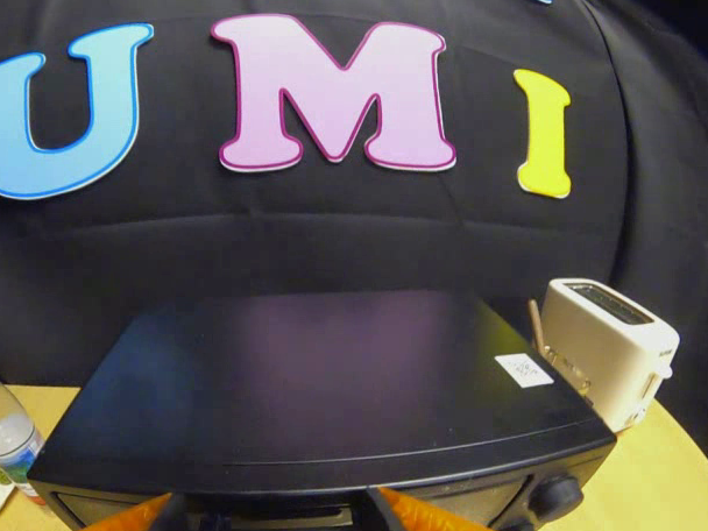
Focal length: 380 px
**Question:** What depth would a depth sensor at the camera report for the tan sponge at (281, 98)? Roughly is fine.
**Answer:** I can't answer that: there isn't a tan sponge in the photo.

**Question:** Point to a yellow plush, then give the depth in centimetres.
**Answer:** I don't see a yellow plush.

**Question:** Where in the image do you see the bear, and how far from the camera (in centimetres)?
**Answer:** This image doesn't seem to have a bear in it.

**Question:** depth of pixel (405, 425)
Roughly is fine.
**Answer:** 16 cm

